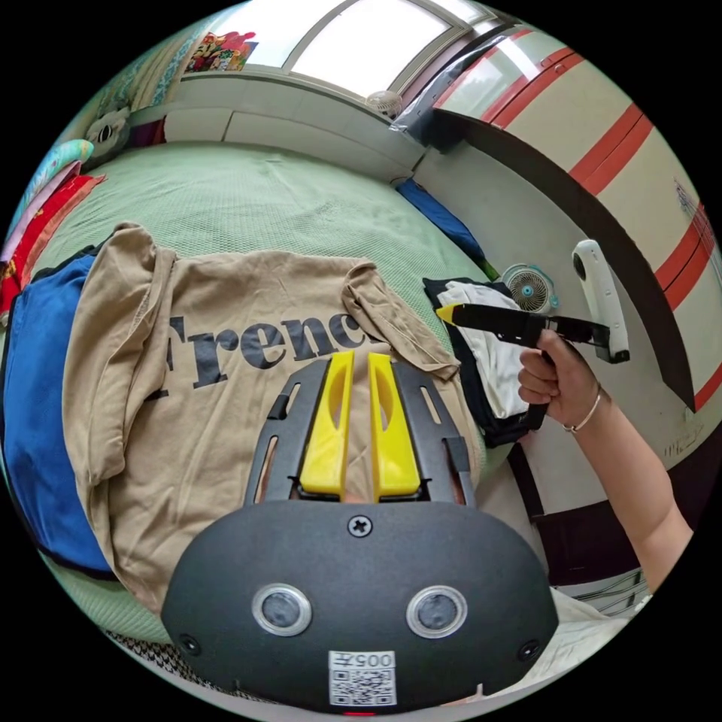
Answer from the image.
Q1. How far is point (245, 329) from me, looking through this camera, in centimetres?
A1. Roughly 23.8 cm.

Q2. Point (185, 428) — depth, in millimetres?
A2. Roughly 156 mm.

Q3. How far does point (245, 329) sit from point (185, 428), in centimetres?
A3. Roughly 13.7 cm.

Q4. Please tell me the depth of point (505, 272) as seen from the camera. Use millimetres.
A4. Roughly 903 mm.

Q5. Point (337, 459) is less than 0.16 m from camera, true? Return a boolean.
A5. True

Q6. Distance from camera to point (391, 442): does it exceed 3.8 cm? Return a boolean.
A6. True

